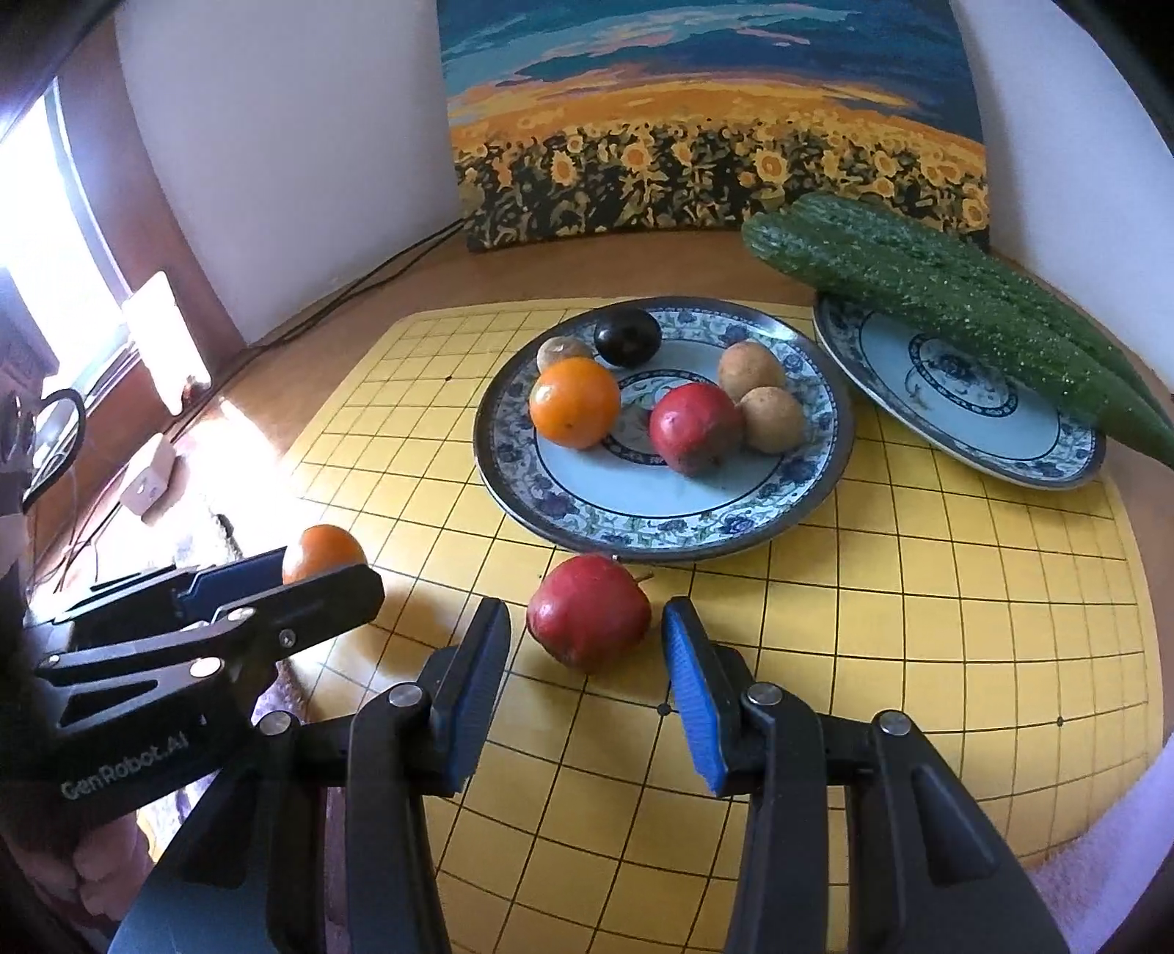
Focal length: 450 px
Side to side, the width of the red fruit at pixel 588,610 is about 28 mm.
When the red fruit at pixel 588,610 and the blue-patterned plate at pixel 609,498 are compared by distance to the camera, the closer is the red fruit.
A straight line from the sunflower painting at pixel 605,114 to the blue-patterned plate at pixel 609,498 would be 336 mm long.
